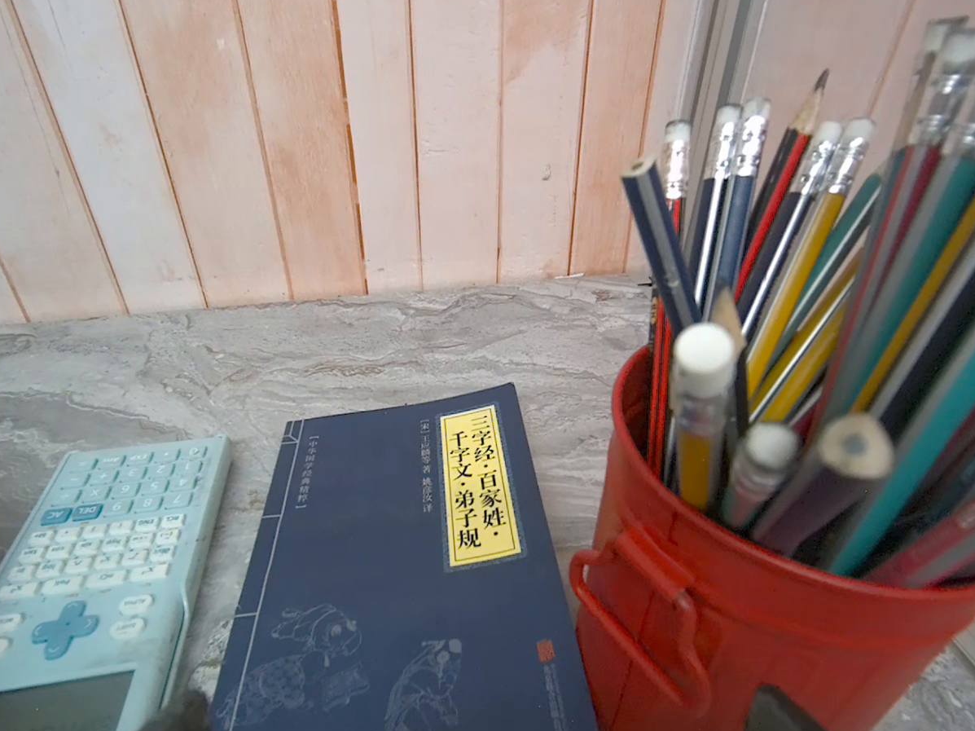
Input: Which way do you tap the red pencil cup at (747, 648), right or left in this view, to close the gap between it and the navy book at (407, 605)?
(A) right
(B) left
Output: B
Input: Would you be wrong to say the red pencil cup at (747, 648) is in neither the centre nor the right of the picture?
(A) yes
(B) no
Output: A
